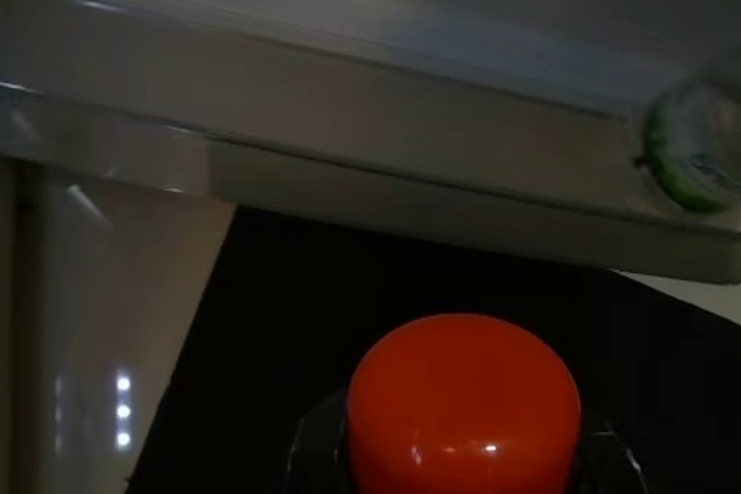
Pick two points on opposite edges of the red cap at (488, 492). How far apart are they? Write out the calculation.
True size ≈ 2.1 cm
Endpoints: (359, 492), (563, 492)
Apparent size = 563 − 359 = 204 px
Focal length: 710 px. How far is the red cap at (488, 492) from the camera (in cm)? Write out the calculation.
Distance from the camera = focal length × true size ÷ apparent size = 710 × 2.1 ÷ 204 = 7.3 cm
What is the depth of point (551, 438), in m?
0.069
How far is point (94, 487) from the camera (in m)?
0.579
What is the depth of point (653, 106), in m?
0.308
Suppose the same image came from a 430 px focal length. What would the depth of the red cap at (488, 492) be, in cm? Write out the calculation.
Distance from the camera = focal length × true size ÷ apparent size = 430 × 2.1 ÷ 204 = 4.4 cm
